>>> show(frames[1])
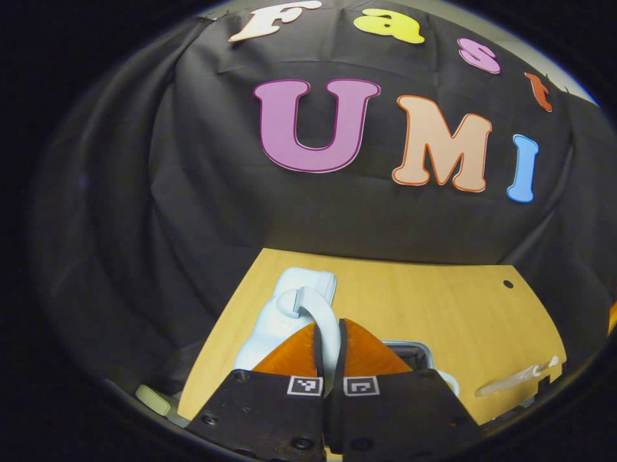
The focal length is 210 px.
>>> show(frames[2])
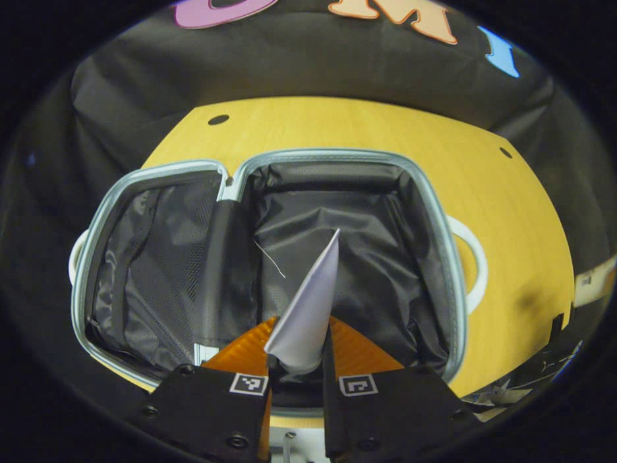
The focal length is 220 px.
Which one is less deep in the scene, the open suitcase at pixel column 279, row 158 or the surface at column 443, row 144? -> Between the open suitcase at pixel column 279, row 158 and the surface at column 443, row 144, the lens is nearest to the open suitcase at pixel column 279, row 158.
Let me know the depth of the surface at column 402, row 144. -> The surface at column 402, row 144 appears at a camera distance of 14.7 inches.
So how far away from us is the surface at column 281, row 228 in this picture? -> From where the picture was taken, the surface at column 281, row 228 is about 9.9 inches away.
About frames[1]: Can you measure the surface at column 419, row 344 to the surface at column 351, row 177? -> The vector from the surface at column 419, row 344 to the surface at column 351, row 177 has a length of 18.9 inches.
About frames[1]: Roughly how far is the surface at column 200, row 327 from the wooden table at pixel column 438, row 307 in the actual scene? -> The direct distance between the surface at column 200, row 327 and the wooden table at pixel column 438, row 307 works out to 38.6 inches.
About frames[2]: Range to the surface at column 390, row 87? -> The camera is separated from the surface at column 390, row 87 by 16.4 inches.
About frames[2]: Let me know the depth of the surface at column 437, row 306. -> The surface at column 437, row 306 appears at a camera distance of 6.9 inches.
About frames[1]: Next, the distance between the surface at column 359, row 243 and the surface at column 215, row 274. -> A straight line from the surface at column 359, row 243 to the surface at column 215, row 274 would be 22.6 inches long.
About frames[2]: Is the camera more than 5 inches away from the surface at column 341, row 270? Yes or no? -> yes
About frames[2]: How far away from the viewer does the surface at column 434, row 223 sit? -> Along the camera's viewing axis, the surface at column 434, row 223 is 7.9 inches out.
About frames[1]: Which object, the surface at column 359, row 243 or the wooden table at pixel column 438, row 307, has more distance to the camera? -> Given the surface at column 359, row 243 and the wooden table at pixel column 438, row 307, the farther one from the lens is the surface at column 359, row 243.
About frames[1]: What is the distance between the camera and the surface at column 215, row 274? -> The camera is separated from the surface at column 215, row 274 by 29.8 inches.
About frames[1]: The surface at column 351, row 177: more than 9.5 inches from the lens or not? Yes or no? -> yes
